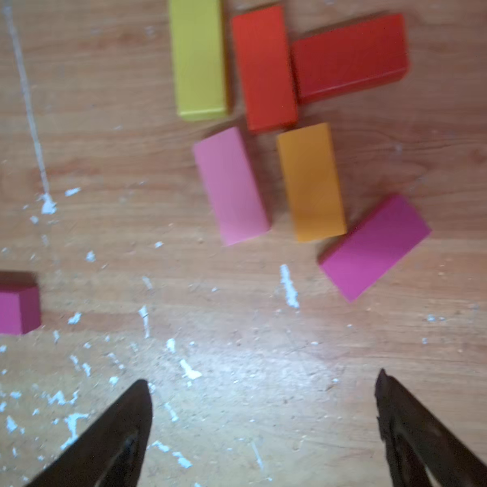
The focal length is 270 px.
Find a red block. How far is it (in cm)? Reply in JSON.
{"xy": [354, 58], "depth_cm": 15.2}
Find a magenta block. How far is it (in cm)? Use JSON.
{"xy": [392, 230], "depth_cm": 15.8}
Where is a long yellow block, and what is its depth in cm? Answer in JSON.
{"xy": [306, 151], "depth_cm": 15.9}
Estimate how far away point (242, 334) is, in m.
0.188
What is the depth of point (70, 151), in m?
0.188
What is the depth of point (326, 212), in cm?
16.1
